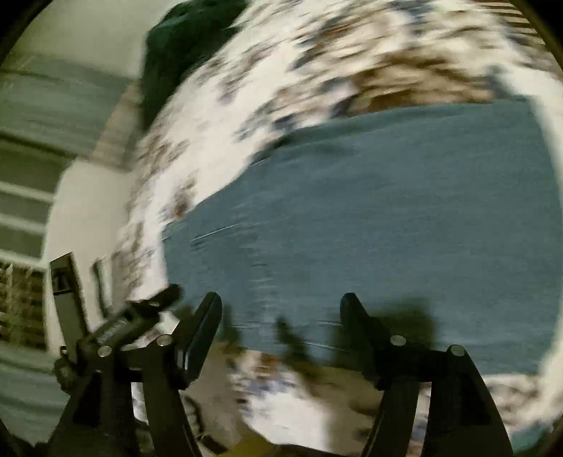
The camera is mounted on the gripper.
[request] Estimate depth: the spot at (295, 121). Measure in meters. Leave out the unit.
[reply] 0.269
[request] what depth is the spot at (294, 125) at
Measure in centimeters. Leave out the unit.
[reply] 26.7
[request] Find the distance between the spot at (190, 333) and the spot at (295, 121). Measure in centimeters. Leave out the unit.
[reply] 27.4
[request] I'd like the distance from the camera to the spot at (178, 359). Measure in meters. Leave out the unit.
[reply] 0.061
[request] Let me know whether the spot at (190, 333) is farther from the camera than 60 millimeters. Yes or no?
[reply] yes
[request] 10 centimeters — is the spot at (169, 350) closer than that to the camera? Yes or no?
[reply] yes
